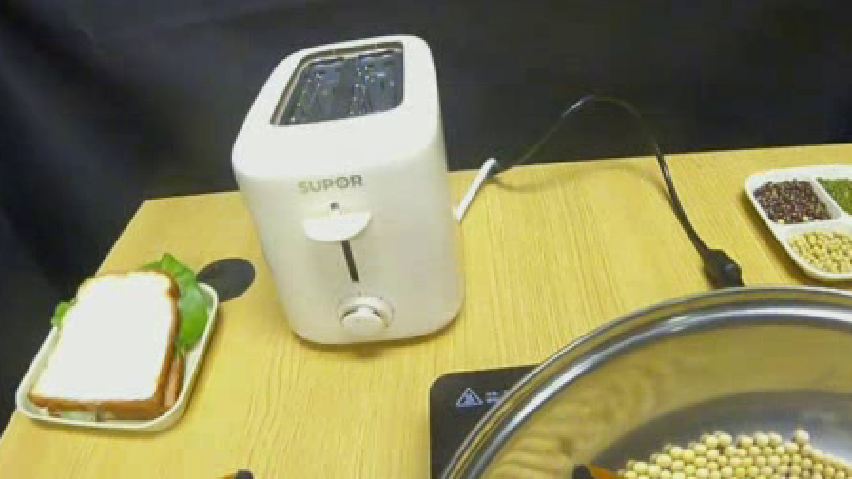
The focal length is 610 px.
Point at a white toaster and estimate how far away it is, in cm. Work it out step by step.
Position in the image: (339, 147)
Edges: (247, 208), (446, 179)
Size in the image = √((446 − 247)² + (208 − 179)²) = 201 px
True size ≈ 10.8 cm
Depth = focal length × true size / size in the image = 610 × 10.8 / 201 = 32.8 cm
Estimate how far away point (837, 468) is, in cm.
21.1
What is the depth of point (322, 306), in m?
0.36
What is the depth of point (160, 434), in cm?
32.6
